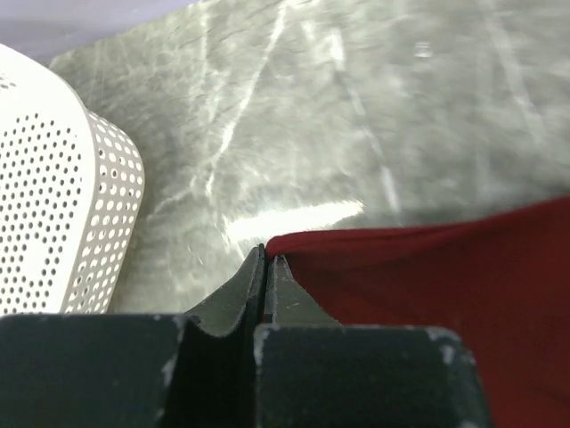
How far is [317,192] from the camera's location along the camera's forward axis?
10.41 inches

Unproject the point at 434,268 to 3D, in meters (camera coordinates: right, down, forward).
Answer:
(0.095, 0.033, 0.218)

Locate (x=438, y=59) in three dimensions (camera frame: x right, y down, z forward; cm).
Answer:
(10.7, -10.8, 23.8)

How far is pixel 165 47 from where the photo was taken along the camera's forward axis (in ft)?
0.975

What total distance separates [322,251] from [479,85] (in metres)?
0.153

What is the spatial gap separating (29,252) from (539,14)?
46.2 cm

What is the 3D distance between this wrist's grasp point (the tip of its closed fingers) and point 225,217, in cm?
14.4

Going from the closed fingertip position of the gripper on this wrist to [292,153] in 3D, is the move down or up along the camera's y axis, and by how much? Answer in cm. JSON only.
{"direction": "up", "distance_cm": 6.6}

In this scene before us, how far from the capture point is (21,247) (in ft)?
1.131

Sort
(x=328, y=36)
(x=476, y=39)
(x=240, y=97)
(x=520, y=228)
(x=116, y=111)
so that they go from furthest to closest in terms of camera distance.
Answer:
1. (x=116, y=111)
2. (x=240, y=97)
3. (x=328, y=36)
4. (x=476, y=39)
5. (x=520, y=228)

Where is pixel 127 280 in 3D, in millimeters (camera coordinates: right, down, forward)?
(-142, 58, 315)

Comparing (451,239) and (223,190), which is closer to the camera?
(451,239)

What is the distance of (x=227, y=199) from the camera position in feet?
0.936

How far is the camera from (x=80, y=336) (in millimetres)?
33

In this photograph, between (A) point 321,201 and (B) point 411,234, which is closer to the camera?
(B) point 411,234

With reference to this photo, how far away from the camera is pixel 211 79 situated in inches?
11.27

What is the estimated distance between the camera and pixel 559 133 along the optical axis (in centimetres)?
21.9

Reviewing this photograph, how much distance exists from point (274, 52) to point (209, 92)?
6.2 cm

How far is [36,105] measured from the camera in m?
0.329

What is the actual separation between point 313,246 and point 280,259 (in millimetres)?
95

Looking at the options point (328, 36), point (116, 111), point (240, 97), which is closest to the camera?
point (328, 36)

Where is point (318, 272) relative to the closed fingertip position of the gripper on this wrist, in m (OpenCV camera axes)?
(0.028, 0.019, 0.076)

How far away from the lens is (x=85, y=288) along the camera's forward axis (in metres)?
0.255

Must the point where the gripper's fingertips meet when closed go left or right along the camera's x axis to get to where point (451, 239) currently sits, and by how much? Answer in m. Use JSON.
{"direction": "right", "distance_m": 0.108}

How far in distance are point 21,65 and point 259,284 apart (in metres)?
0.240

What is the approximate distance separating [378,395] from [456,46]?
0.266 metres

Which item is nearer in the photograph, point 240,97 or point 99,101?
point 240,97
